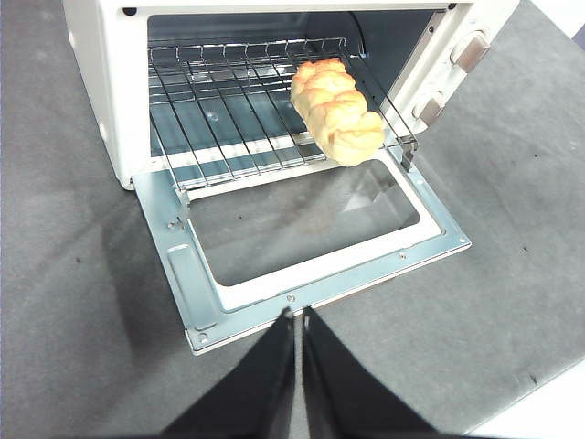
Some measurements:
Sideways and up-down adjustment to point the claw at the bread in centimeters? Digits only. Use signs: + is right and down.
(4.2, -1.9)
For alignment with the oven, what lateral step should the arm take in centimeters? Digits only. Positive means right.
-3.4
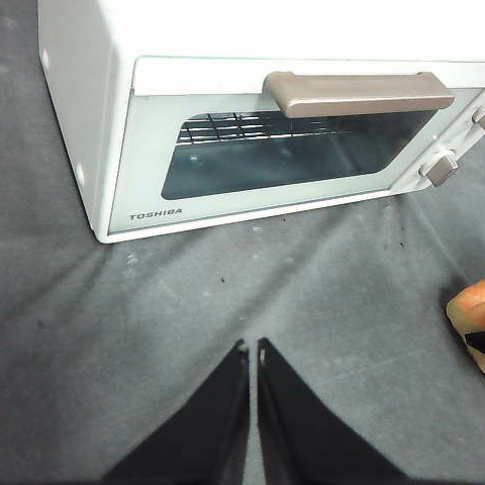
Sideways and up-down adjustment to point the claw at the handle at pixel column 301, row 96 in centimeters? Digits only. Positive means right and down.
(2.6, -5.9)
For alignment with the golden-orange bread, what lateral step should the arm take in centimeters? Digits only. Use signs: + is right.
21.3
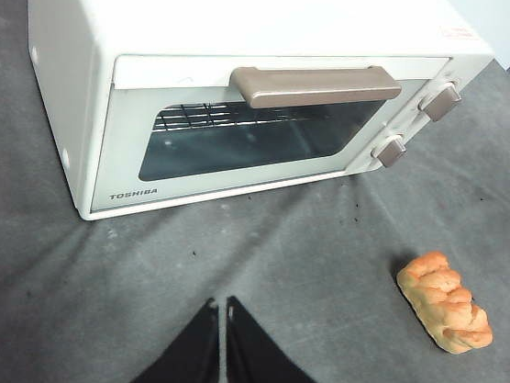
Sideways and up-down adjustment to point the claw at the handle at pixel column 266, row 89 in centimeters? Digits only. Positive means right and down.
(2.6, -5.1)
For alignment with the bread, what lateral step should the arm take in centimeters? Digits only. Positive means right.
22.5
